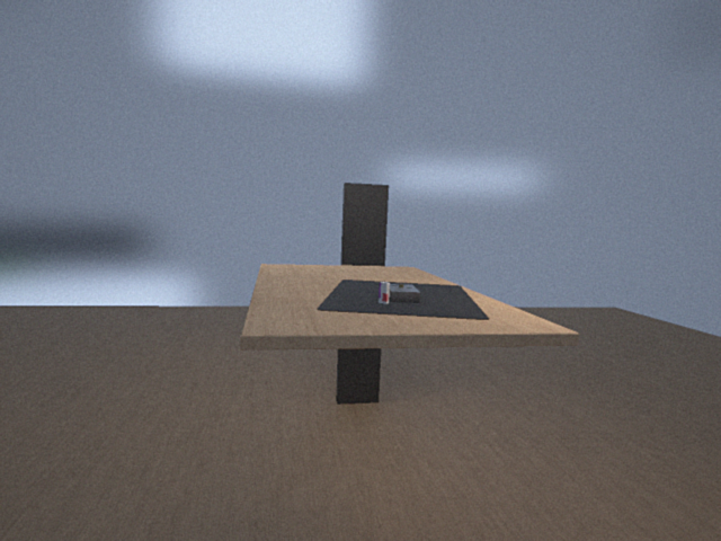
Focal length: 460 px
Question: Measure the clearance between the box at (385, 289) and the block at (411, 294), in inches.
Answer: 0.8

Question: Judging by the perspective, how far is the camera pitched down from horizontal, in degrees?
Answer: 7

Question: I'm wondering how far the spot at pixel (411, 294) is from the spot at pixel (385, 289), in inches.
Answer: 3.1

